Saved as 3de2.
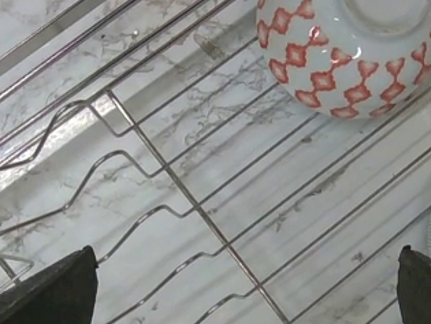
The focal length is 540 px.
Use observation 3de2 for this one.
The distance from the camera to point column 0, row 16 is 13.8 inches.
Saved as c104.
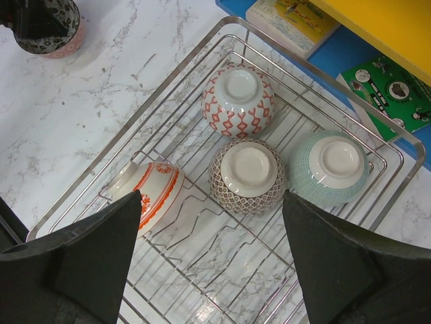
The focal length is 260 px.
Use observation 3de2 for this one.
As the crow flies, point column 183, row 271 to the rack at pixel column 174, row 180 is 2.5 inches.
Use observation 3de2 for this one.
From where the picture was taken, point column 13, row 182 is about 13.4 inches away.
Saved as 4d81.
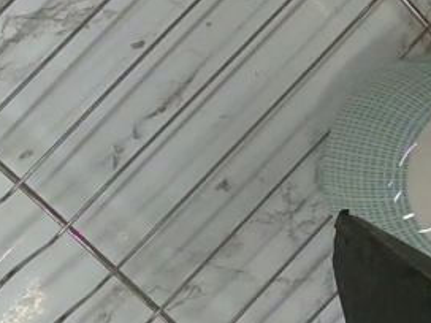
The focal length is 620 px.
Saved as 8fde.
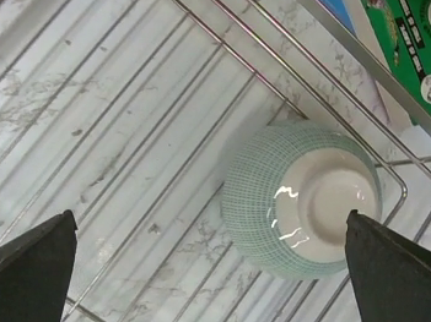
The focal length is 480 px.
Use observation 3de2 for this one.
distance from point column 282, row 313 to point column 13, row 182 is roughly 7.5 inches
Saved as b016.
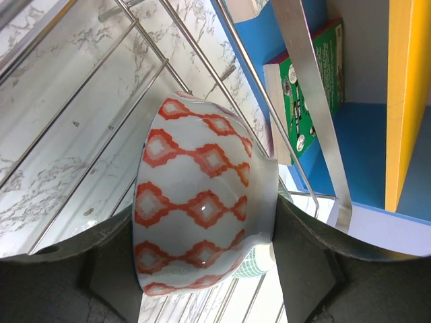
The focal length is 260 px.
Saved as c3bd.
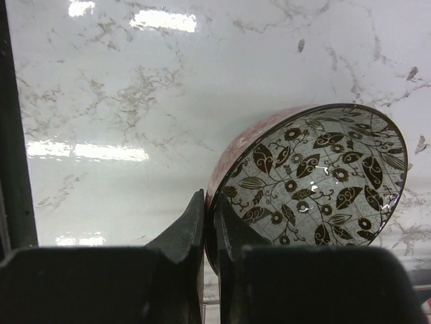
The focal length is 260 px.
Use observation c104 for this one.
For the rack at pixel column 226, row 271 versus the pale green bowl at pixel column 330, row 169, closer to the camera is the pale green bowl.
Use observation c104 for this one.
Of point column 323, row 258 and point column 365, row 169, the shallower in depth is point column 323, row 258.
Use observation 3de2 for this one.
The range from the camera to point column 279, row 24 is 11.7 inches.
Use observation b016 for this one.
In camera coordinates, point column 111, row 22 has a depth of 6.5 inches.
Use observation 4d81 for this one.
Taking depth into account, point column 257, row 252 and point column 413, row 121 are 4.3 inches apart.
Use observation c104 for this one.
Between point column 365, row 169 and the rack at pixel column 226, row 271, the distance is 9.6 inches.
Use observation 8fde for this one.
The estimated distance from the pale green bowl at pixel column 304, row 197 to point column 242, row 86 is 4.2 inches.
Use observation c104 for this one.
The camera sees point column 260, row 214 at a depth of 16.1 inches.
